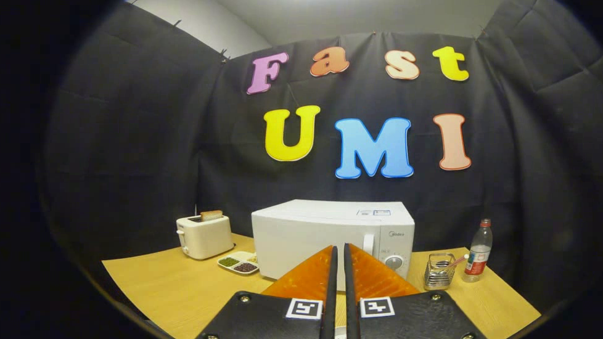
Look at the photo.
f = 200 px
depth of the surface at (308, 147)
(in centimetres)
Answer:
approx. 96.6 cm
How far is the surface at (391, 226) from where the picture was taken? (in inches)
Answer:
approx. 14.6 in
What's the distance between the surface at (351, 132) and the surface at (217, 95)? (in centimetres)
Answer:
approx. 95.5 cm
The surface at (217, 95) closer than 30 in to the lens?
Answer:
no
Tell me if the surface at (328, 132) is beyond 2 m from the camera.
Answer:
no
